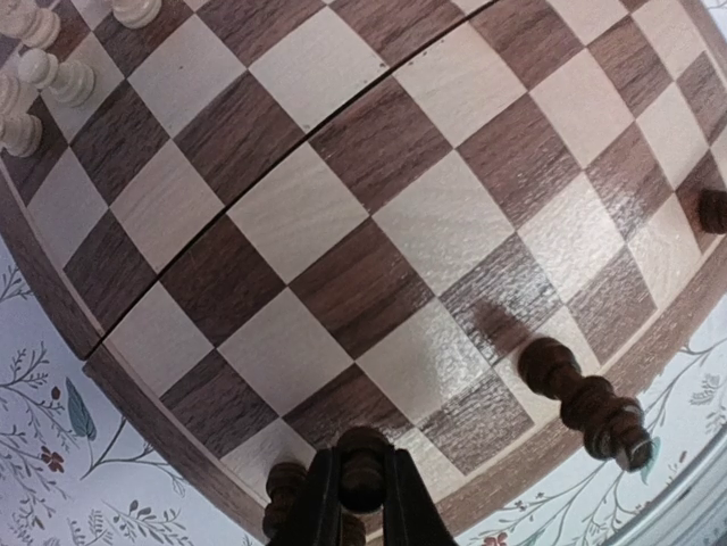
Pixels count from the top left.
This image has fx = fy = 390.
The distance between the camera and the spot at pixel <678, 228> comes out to 4.2 inches.
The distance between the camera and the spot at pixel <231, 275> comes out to 4.3 inches.
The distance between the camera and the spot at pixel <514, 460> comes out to 4.7 inches.
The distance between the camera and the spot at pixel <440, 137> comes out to 4.1 inches.
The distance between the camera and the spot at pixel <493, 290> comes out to 4.3 inches.
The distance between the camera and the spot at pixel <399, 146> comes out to 4.1 inches.
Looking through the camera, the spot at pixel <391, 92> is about 4.0 inches away.
